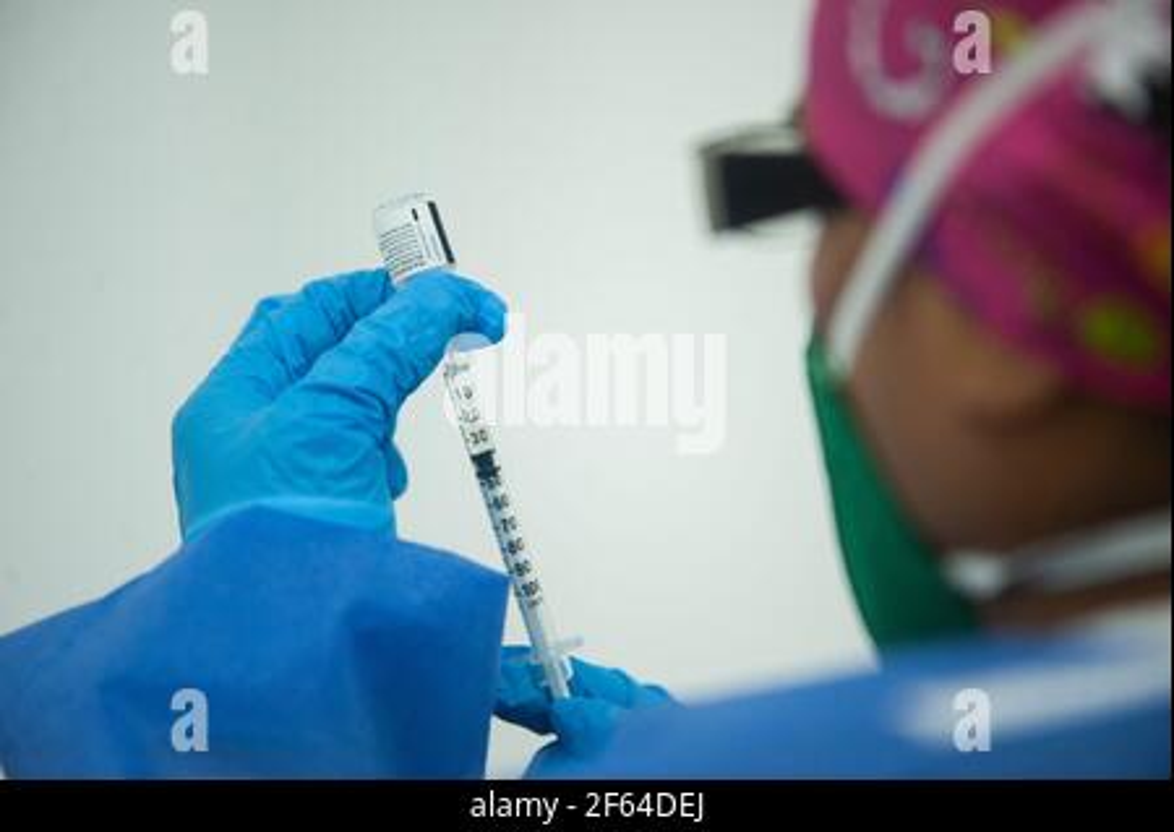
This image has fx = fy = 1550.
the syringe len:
13.0 cm
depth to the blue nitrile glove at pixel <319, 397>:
36.6 cm
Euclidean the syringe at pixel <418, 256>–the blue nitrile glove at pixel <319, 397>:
4.5 cm
